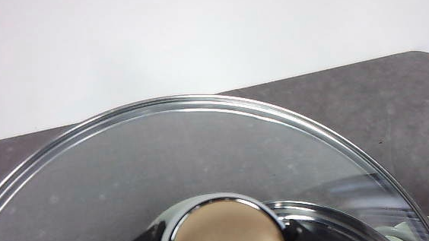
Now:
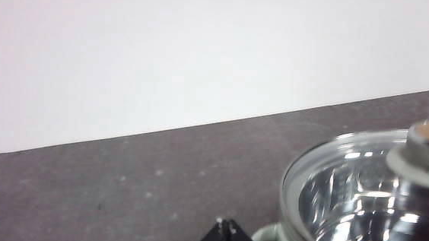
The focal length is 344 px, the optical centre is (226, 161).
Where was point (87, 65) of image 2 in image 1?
out of view
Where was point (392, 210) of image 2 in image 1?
out of view
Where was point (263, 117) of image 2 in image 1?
hidden
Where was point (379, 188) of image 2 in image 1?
out of view
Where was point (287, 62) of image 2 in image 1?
[190, 52]
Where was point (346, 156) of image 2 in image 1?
hidden
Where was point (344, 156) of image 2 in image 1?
hidden
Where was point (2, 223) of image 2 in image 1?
out of view
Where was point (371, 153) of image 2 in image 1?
hidden
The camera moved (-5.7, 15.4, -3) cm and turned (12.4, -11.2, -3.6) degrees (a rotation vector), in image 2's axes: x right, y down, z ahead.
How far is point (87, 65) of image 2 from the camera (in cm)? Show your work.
Match in image 1: out of view, so can't triangulate
Depth ≈ 69.7 cm
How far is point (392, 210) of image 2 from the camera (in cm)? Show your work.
Match in image 1: out of view, so can't triangulate
Depth ≈ 37.7 cm
